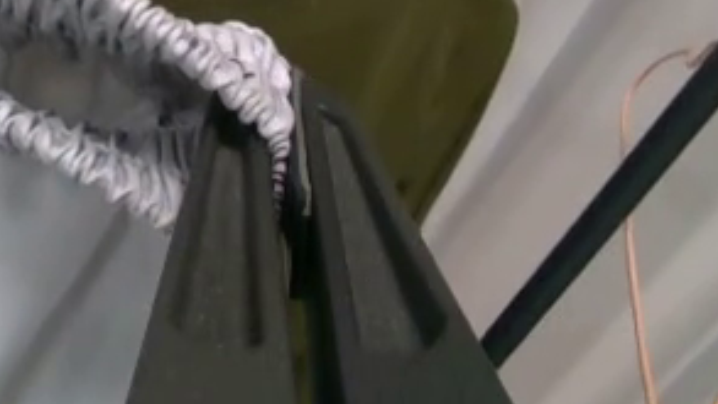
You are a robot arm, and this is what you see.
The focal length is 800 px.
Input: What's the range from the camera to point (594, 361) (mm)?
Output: Point (594, 361) sits about 1426 mm away.
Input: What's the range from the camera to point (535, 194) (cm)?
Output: I'd say 128.3 cm.
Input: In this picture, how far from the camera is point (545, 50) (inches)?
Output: The camera is 46.3 in from point (545, 50).
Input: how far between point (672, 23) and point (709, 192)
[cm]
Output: Around 25.7 cm, point to point.
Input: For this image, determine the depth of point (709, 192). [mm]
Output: About 1257 mm from the camera.
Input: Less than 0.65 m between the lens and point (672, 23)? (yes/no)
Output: no
